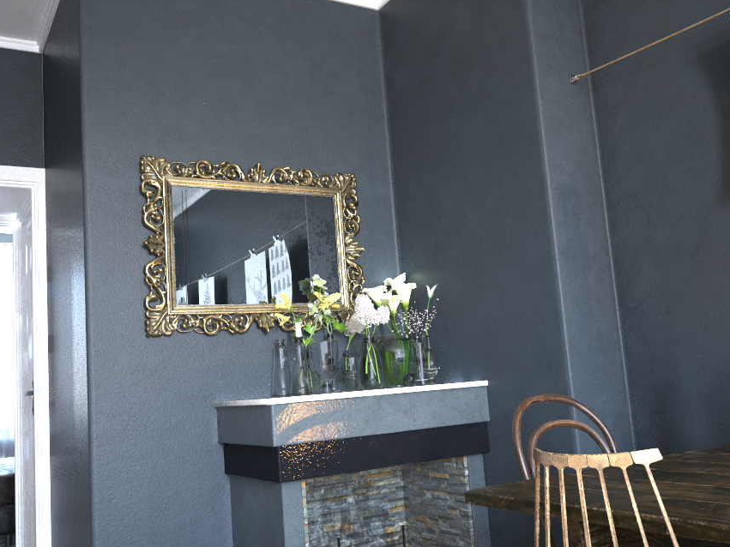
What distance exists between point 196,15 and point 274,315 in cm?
142

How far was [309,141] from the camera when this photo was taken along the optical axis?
370 centimetres

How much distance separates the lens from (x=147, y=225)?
3206 mm

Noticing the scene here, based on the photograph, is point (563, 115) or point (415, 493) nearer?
point (563, 115)

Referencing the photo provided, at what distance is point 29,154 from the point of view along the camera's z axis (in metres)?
4.14

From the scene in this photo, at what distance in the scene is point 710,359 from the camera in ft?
8.64

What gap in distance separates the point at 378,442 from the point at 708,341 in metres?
1.27

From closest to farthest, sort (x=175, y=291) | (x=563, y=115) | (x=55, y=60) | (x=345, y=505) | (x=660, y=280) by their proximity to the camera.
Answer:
(x=660, y=280)
(x=563, y=115)
(x=175, y=291)
(x=345, y=505)
(x=55, y=60)

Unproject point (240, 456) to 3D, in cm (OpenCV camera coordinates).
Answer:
(-50, 74, 307)

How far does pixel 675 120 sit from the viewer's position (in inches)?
109

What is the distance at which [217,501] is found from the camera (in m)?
3.20

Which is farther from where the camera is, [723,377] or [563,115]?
[563,115]

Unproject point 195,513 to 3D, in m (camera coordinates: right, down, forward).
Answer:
(-0.70, 0.99, 3.14)

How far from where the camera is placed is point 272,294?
3448mm

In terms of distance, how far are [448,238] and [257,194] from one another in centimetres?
90

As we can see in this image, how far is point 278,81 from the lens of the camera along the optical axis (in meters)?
3.67

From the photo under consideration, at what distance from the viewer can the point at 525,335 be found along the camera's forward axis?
3023mm

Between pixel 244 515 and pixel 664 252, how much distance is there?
6.35ft

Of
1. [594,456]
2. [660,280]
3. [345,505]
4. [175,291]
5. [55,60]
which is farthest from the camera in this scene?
[55,60]

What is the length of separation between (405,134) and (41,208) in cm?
198

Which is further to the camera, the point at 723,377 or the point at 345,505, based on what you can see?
the point at 345,505

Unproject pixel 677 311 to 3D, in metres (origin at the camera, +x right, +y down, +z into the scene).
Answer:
(1.14, 0.14, 2.75)

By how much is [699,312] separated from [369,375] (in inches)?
53.2
